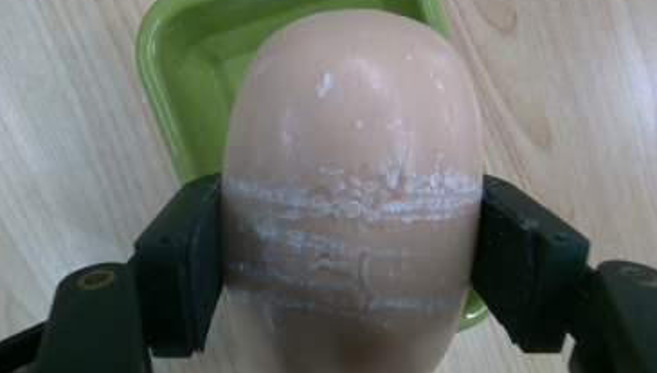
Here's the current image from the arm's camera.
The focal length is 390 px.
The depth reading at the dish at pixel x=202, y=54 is 13.2 centimeters.
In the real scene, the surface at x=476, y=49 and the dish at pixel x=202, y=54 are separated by 10.6 centimeters, point to point.
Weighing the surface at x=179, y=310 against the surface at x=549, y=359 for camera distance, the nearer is the surface at x=179, y=310.
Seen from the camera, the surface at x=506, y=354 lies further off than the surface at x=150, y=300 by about 10.3 centimeters.
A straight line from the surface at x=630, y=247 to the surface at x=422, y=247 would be 15.1 centimeters long.
